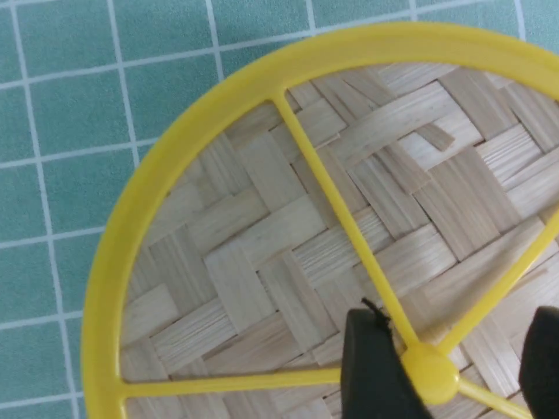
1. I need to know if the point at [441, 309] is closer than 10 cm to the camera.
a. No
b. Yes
a
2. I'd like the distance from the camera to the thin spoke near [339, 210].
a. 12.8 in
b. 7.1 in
b
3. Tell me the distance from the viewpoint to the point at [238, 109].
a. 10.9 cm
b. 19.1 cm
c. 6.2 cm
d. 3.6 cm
b
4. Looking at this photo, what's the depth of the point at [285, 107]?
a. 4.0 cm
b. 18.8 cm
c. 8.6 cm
b
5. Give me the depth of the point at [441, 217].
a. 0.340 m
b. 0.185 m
b
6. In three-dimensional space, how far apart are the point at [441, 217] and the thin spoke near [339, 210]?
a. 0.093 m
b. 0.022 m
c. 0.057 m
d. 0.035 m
d
